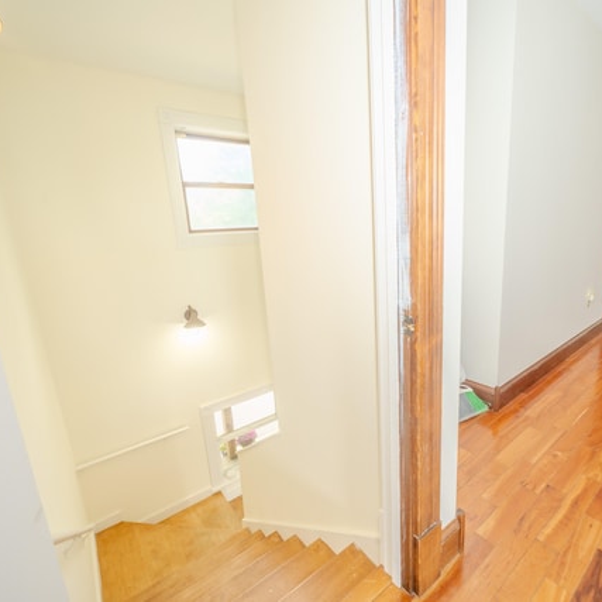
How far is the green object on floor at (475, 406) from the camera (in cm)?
217.4
